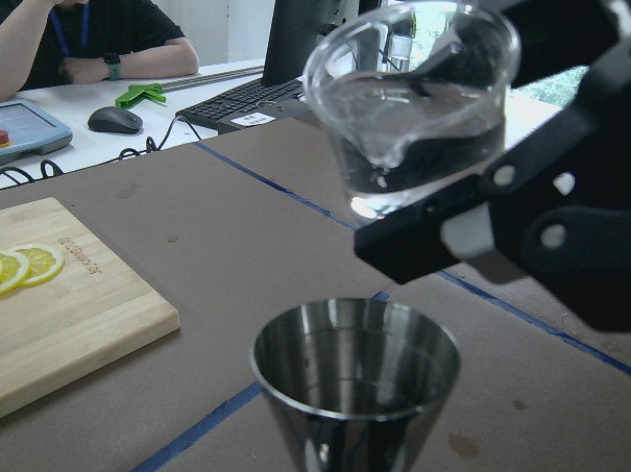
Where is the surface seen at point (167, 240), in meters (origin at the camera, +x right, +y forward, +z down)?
(-0.151, 0.494, 0.004)

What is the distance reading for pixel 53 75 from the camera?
123.9 centimetres

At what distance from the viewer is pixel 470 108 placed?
0.11 m

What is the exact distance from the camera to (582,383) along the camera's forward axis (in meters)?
0.38

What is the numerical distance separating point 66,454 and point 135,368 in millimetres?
74

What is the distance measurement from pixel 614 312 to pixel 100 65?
138.4 centimetres

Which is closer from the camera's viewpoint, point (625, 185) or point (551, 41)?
point (625, 185)

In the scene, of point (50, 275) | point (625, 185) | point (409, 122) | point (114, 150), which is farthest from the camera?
point (114, 150)

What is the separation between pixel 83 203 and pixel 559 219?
1.790 feet

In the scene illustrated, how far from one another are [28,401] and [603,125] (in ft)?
1.16

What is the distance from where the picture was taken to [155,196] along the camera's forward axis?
22.35 inches

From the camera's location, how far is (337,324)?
0.445 feet

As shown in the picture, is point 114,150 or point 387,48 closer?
point 387,48

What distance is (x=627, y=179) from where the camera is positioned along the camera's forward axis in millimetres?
86

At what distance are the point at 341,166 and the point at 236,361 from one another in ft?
0.89

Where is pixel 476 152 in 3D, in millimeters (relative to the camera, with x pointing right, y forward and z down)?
(36, 110, -19)

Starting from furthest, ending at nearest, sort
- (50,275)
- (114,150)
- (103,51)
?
1. (103,51)
2. (114,150)
3. (50,275)

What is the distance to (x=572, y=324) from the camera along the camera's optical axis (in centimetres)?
44.1

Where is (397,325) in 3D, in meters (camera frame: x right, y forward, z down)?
(0.022, 0.132, 0.025)

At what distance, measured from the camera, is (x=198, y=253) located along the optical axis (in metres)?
0.48

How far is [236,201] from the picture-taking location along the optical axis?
22.67 inches

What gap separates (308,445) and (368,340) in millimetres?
41

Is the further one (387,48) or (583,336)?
(583,336)
